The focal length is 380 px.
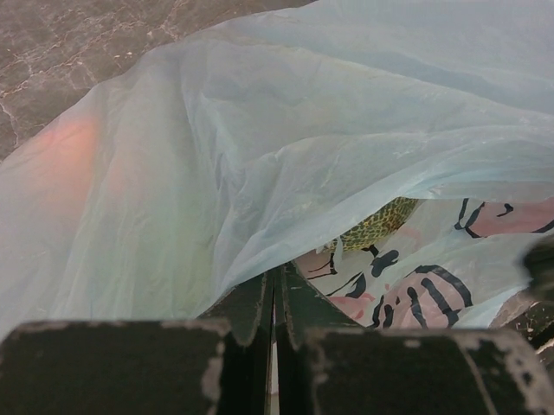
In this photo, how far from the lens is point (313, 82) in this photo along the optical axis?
6.93 inches

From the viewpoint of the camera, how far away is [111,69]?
0.316m

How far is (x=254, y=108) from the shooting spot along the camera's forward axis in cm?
18.2

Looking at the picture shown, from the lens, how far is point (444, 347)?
0.105 feet

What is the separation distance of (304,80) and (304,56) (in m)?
0.012

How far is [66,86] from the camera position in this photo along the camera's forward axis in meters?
0.307

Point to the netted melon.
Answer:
(379, 223)

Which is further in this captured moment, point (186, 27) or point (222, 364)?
point (186, 27)

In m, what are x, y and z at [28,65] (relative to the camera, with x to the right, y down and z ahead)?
(-0.202, -0.116, 0.304)

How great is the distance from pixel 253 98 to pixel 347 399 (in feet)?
0.561

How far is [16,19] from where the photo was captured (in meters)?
0.310

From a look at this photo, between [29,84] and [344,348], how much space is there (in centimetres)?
35.7

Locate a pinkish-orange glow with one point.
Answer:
(67,143)

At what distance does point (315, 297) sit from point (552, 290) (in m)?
0.054

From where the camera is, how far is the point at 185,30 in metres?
0.335

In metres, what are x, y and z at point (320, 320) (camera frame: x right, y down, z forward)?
(0.009, 0.024, 0.079)

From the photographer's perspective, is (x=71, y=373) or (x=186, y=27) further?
(x=186, y=27)

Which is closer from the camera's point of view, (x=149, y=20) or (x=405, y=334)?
(x=405, y=334)

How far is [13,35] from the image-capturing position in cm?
30.7
